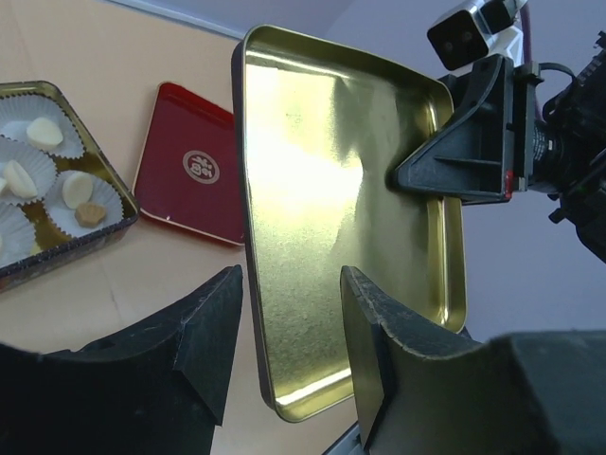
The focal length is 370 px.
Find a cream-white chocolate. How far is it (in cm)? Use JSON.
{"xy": [77, 190], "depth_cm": 37.0}
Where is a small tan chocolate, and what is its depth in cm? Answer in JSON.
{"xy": [89, 213], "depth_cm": 37.4}
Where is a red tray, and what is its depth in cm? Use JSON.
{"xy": [186, 180], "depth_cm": 49.6}
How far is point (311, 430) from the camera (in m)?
0.45
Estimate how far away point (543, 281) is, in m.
0.67
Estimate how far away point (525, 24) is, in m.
0.29
